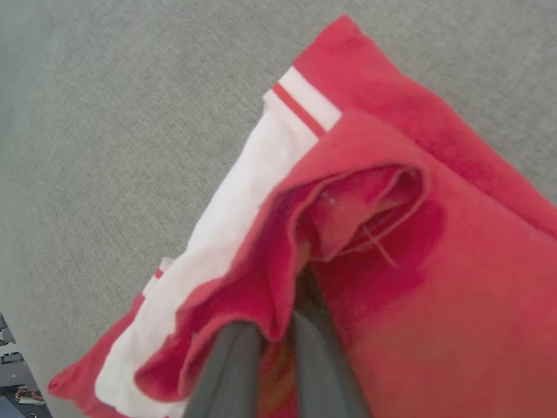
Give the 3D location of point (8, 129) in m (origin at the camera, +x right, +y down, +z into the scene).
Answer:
(-0.181, -0.053, 0.202)

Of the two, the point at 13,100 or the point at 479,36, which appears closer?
the point at 479,36

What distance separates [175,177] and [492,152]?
125 mm

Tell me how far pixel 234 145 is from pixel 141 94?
6.5 cm

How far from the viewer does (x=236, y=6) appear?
0.506 ft

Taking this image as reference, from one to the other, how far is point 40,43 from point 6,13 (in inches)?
2.56

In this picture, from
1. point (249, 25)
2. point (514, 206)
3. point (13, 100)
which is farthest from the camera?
point (13, 100)

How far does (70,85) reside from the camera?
182mm

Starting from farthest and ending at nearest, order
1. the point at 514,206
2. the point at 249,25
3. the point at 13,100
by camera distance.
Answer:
the point at 13,100 → the point at 249,25 → the point at 514,206

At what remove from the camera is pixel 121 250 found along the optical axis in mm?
153

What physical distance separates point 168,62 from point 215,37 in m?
0.028

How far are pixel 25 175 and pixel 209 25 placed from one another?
145 millimetres

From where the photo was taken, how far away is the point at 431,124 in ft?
0.332

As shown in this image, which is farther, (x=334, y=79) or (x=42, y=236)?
(x=42, y=236)

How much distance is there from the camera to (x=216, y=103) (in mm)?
146

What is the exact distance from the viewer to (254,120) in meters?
0.138

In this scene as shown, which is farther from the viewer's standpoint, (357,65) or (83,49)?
(83,49)

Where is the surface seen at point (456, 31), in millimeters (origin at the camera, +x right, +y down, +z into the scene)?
(71, -71, 124)

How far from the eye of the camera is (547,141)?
0.355ft

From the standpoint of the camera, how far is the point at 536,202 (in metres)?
0.099

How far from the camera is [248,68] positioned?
0.474ft

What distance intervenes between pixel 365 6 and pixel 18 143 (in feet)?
0.718

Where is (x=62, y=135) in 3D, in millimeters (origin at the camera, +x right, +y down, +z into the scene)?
(-126, -43, 180)
